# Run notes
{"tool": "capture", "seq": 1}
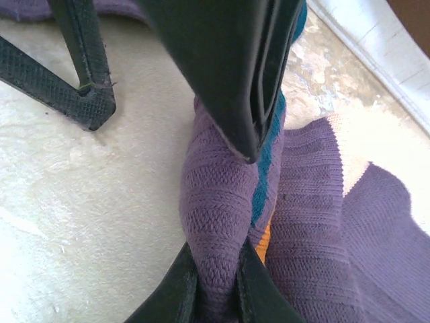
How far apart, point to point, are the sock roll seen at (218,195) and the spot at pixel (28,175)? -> I'd say 2.8 in.
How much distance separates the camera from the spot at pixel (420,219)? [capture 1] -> The depth is 6.2 in.
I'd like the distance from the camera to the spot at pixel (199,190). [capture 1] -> Close to 3.0 in.
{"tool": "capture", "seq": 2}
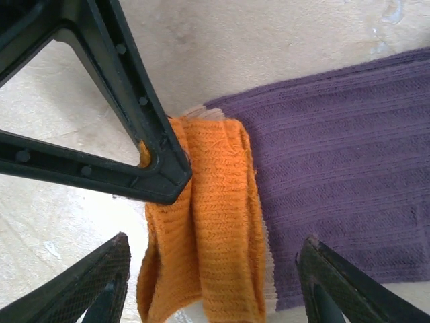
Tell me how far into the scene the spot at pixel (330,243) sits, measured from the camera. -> 4.5 in.
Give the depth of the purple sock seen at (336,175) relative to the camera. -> Estimated at 4.7 in.
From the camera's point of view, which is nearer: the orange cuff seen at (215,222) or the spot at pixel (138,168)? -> the spot at pixel (138,168)
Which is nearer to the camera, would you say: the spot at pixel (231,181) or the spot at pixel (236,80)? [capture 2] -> It's the spot at pixel (231,181).
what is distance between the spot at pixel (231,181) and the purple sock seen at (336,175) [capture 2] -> Approximately 2.0 in.
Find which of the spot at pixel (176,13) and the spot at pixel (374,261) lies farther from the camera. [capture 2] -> Farther: the spot at pixel (176,13)
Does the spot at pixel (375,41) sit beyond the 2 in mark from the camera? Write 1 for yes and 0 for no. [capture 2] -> 1
